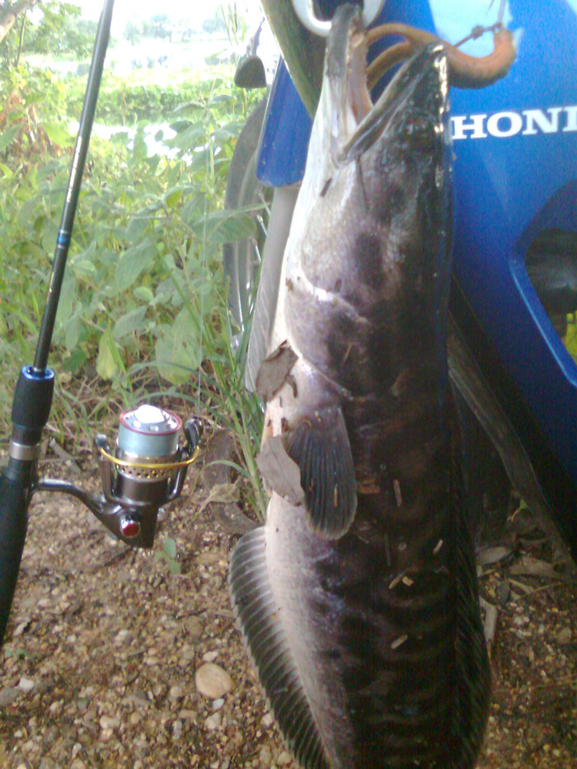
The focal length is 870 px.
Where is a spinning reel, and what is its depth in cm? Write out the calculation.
Position in the image: (138, 471)
Edge pixels: (101, 521), (179, 417)
Apparent size = √((179 - 101)² + (521 - 417)²) = 130 px
True size ≈ 8.5 cm
Depth = focal length × true size / apparent size = 870 × 8.5 / 130 = 56.9 cm
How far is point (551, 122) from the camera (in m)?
0.47
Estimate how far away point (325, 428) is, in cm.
44.8
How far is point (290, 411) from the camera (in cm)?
45.9
